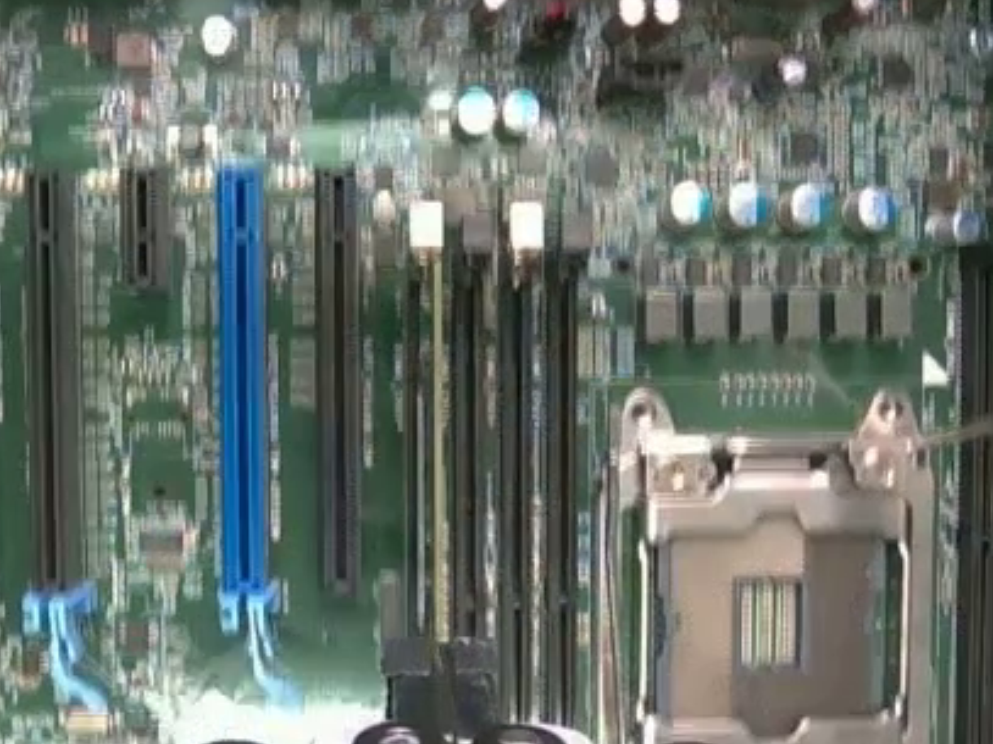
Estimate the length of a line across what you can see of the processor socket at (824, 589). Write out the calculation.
Physical size ≈ 6.8 cm
Edges: (641, 588), (934, 591)
Size in pixels = √((934 - 641)² + (591 - 588)²) = 293 px
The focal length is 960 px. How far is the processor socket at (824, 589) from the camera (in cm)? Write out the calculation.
Distance from the camera = focal length × physical size / size in pixels = 960 × 6.8 / 293 = 22.3 cm
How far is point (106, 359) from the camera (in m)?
0.211
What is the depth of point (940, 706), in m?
0.217
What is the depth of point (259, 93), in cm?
21.0
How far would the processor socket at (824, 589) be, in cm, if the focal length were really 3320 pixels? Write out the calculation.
Distance from the camera = focal length × physical size / size in pixels = 3320 × 6.8 / 293 = 77.1 cm
